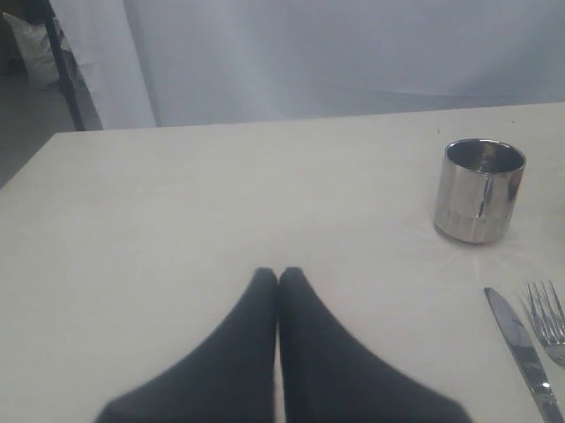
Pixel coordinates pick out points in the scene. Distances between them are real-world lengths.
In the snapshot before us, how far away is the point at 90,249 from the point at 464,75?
2.354ft

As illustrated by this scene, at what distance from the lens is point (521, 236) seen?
0.414 meters

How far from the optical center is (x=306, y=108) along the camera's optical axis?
0.879 metres

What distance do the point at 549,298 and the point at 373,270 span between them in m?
0.137

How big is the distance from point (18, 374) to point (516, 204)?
0.478 m

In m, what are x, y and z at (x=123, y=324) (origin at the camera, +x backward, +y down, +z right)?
(-0.359, 0.109, -0.129)

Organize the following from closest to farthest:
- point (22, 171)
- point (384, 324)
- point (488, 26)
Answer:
1. point (384, 324)
2. point (22, 171)
3. point (488, 26)

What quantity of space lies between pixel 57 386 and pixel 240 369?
12.43 inches

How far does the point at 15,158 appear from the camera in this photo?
2.102 metres

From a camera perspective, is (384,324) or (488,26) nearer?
(384,324)

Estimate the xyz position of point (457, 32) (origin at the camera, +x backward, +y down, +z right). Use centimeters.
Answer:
(-79.0, -28.8, 31.8)

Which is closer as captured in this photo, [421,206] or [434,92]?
[421,206]

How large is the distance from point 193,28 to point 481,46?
1.713ft

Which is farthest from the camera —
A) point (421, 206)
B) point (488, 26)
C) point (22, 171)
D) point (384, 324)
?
point (488, 26)

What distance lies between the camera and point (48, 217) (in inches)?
19.60

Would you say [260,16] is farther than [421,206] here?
Yes

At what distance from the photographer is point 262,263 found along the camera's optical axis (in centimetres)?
40.5

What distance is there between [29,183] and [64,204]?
8.7cm

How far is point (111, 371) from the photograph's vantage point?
0.324m

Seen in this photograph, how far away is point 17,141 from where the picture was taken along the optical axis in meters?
2.237

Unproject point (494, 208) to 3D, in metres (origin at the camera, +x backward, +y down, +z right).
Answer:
(-0.380, 0.014, 0.186)

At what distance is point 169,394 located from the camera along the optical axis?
0.189ft

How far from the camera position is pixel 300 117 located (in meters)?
0.885
